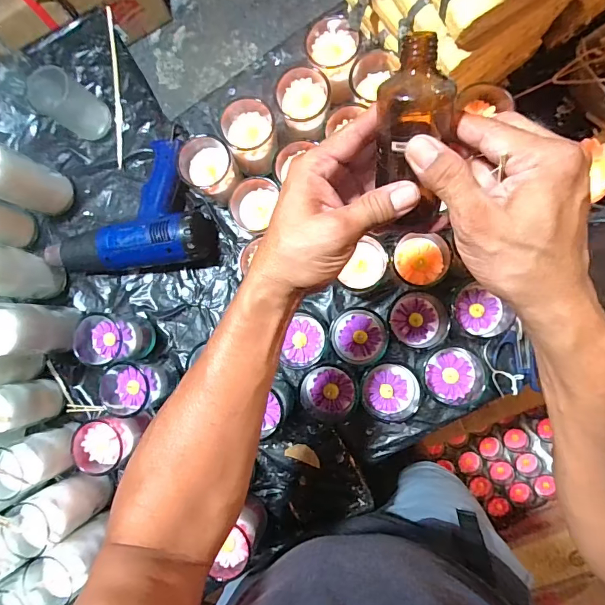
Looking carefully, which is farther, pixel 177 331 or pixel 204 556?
pixel 177 331

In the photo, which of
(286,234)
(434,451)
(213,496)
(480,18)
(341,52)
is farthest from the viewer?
(434,451)

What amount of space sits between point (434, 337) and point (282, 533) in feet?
1.114

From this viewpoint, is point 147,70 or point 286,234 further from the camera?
point 147,70

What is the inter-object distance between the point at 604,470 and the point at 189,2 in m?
1.715

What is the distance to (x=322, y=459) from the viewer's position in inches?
22.08

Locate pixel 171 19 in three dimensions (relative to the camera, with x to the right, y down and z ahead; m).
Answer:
(-0.460, -0.993, 1.408)

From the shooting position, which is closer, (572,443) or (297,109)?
(572,443)

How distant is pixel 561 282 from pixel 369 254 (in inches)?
11.49

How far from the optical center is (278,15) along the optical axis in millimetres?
1296

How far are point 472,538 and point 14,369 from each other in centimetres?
61.8

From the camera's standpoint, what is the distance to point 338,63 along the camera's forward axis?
1.700ft

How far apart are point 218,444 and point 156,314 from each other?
36.3 centimetres

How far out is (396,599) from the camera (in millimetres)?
269

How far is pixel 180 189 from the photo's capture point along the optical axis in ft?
1.978

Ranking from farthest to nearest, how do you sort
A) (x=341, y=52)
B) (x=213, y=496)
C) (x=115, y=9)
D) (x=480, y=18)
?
(x=115, y=9), (x=341, y=52), (x=480, y=18), (x=213, y=496)

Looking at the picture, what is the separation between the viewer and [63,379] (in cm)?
62.0

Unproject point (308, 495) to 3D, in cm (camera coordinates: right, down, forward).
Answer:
(0.9, 26.6, 55.5)

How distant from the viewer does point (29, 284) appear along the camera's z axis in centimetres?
59.3

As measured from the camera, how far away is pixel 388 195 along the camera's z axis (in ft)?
0.871

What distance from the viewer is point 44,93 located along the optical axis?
1.938 ft

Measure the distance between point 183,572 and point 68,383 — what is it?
442mm

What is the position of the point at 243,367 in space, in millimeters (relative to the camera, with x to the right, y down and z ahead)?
(-43, 48, 296)
